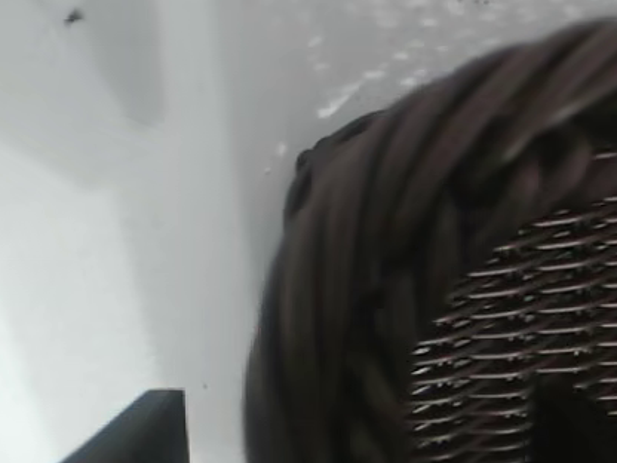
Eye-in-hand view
[request] Is the separation between the surface at (208,110) and the camera under 10 cm? True or false?
[reply] false
[request] Is it more than 9 cm from the camera to the surface at (472,285)? True or false?
[reply] true
[request] How far away does the surface at (355,129) sit from the point where this was shot?
[reply] 17.0 cm
[request] What is the distance between the camera and the surface at (322,131)?
[reply] 16.8 cm
[request] Depth reading at the surface at (424,441)?
[reply] 19.9 cm
[request] Estimate the camera's range to the surface at (512,36).
[reply] 17.5 cm
